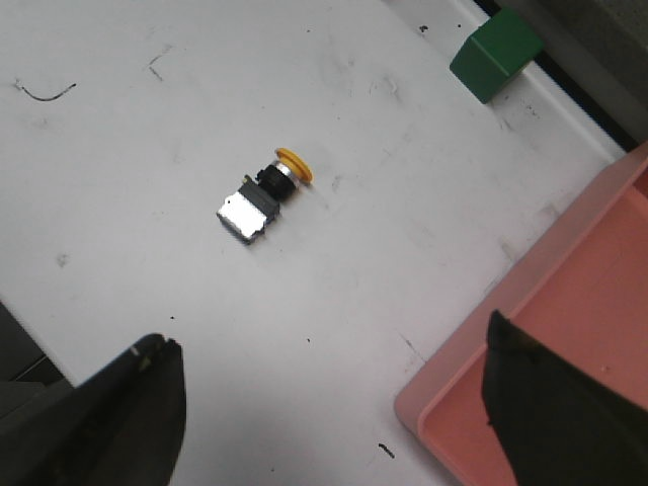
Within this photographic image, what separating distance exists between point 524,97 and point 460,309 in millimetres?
207

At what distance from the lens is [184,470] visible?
36.3cm

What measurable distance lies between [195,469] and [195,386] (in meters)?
0.06

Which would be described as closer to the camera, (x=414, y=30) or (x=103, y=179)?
(x=103, y=179)

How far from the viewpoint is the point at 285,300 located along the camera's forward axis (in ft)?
1.31

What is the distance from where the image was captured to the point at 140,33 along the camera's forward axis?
0.43m

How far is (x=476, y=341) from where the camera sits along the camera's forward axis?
0.32 metres

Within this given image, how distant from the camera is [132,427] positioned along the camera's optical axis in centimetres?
9.0

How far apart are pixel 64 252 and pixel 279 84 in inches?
8.76

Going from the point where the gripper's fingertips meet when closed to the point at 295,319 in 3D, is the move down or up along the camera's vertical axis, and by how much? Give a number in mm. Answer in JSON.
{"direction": "down", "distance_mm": 38}

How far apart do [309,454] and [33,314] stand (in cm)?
22.9

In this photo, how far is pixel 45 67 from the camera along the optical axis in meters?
0.41

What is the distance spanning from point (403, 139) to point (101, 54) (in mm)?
266

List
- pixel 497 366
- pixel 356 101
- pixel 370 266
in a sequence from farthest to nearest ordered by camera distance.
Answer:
1. pixel 356 101
2. pixel 370 266
3. pixel 497 366

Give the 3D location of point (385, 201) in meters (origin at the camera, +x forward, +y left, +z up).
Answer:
(0.427, -0.055, 0.025)

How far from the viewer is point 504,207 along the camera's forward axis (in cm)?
43.8

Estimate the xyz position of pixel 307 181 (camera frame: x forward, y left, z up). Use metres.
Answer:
(0.422, 0.012, 0.042)

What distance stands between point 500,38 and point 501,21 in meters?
0.02

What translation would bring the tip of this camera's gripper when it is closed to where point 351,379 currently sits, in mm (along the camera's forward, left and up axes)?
(275, -21, -84)

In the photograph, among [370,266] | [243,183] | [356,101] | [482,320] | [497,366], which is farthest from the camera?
[356,101]

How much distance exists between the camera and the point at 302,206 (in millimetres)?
417

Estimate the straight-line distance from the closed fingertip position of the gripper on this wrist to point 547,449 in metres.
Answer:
0.05

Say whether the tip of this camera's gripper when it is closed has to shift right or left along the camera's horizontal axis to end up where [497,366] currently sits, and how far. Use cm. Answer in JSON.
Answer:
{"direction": "right", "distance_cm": 3.4}

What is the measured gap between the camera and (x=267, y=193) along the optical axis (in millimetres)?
386

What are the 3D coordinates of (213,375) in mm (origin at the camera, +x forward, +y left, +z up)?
(379, 82, -109)

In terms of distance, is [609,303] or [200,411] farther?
[609,303]

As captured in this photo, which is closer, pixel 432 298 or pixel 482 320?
pixel 482 320
